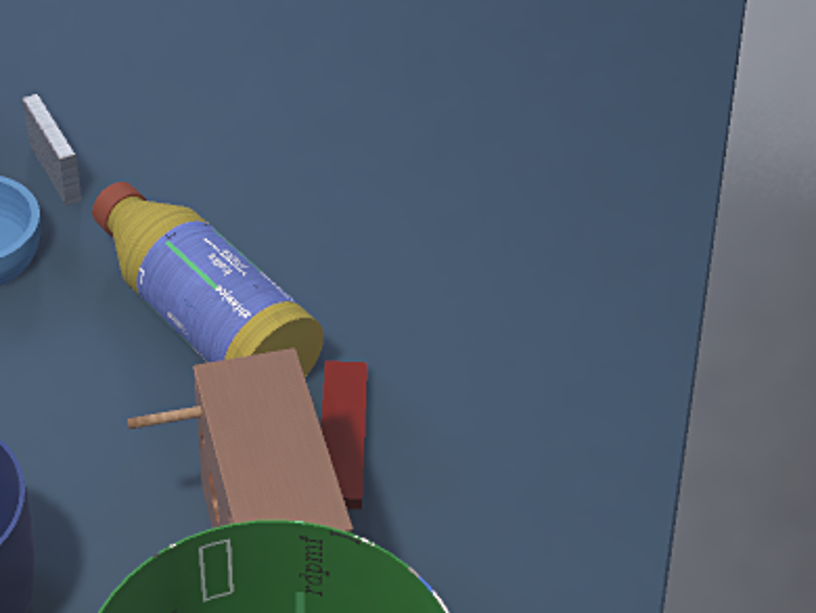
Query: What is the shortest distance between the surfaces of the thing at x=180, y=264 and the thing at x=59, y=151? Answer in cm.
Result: 4.1 cm
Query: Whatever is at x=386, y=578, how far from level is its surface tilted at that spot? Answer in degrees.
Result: 89°
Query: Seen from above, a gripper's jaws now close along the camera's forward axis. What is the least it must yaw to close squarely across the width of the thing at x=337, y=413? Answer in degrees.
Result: 90°
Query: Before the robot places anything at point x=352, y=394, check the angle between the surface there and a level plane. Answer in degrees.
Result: 0°
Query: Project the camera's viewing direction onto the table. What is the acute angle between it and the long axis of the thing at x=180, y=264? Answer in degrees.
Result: 45°
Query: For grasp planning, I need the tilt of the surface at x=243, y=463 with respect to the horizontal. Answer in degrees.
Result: 0°
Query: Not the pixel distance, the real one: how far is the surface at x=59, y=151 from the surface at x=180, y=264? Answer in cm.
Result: 13.6 cm
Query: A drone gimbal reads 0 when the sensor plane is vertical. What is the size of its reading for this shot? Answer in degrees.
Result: 46°
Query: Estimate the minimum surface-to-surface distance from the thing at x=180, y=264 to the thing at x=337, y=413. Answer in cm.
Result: 0.6 cm
